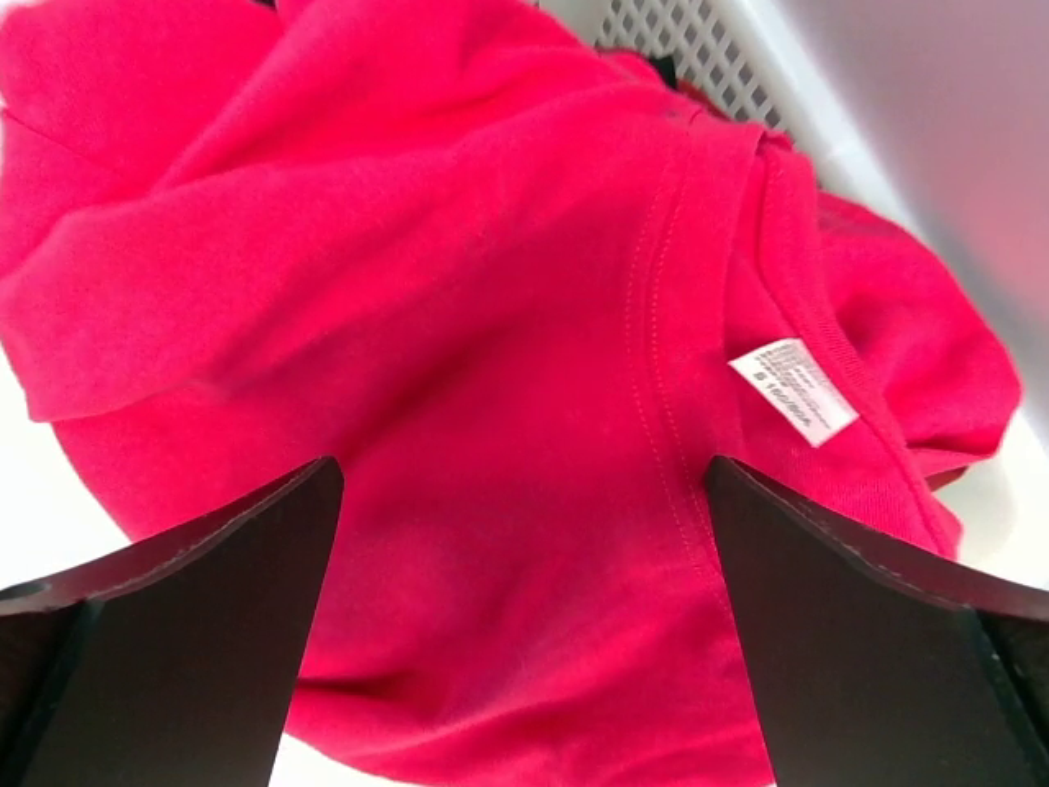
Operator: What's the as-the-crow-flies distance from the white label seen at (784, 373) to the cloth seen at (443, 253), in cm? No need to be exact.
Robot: Roughly 9cm in a straight line.
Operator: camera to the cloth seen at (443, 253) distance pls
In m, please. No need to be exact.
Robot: 0.15m, roughly.
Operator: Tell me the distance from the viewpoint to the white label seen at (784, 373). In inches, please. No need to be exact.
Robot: Roughly 6in from the viewpoint.
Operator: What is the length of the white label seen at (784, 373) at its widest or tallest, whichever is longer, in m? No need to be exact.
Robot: Around 0.03m long.
